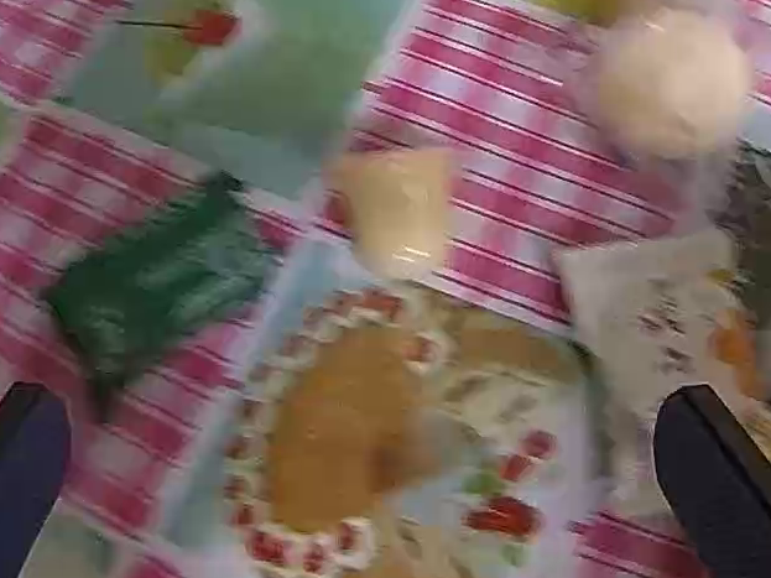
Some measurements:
Q: Which of the image's two halves, right or left, should you print if you want the green packet at (163, 286) in the print?
A: left
Q: Taking the top-left corner as the origin, which would have the maximum y pixel coordinate, the white packet at (659, 336) or the small yellow snack at (399, 206)?
A: the white packet
Q: Which way, right or left, should the view swing so the shot moves off the green packet at (163, 286) and onto the small yellow snack at (399, 206)?
A: right
Q: If the wrist camera rolled 180 degrees about its lens axis, on which side of the white packet at (659, 336) would the small yellow snack at (399, 206) appear, right or left?
A: right
Q: Suppose the picture is rotated 270 degrees clockwise. Is the pale round snack at (671, 82) then in the top or bottom half?
A: top
